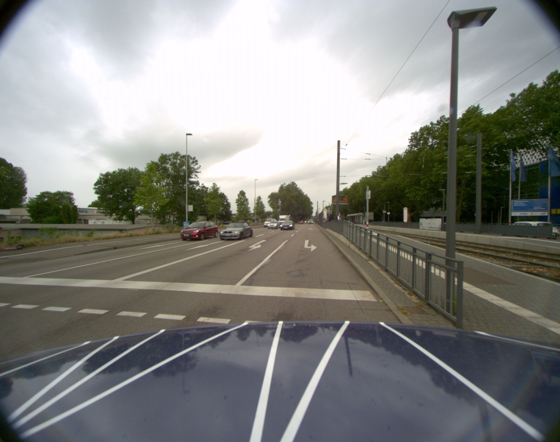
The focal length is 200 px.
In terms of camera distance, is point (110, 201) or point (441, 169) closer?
point (441, 169)

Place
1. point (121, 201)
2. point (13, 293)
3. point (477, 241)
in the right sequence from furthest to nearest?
point (121, 201) > point (477, 241) > point (13, 293)

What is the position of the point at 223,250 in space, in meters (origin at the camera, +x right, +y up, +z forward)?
(-3.16, -1.50, 10.78)

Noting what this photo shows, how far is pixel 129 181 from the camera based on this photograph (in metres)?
40.0

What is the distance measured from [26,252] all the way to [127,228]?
21.2m

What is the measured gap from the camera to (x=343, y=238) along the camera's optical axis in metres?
11.9

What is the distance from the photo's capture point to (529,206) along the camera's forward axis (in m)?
25.4

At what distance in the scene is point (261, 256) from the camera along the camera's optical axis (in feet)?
29.1

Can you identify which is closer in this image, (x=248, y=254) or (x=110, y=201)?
(x=248, y=254)

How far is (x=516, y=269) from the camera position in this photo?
704cm

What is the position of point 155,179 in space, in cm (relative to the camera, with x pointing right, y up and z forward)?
(-1346, 468, 2108)

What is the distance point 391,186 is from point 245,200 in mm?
37220

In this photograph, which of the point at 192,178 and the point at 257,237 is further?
the point at 192,178

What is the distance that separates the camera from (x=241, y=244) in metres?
13.0

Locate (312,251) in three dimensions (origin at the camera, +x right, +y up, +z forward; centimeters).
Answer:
(163, -148, 1014)

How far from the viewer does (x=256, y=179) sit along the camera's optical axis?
2058 inches

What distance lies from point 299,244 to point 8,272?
1246 centimetres

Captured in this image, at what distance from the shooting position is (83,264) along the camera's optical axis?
7933 mm

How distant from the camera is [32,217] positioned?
211ft

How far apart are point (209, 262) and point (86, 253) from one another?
24.0 ft

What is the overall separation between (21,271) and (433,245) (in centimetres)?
2107

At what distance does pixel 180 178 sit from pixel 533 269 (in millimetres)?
46931

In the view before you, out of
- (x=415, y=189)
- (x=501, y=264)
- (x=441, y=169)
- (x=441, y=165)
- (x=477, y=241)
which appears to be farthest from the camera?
(x=415, y=189)
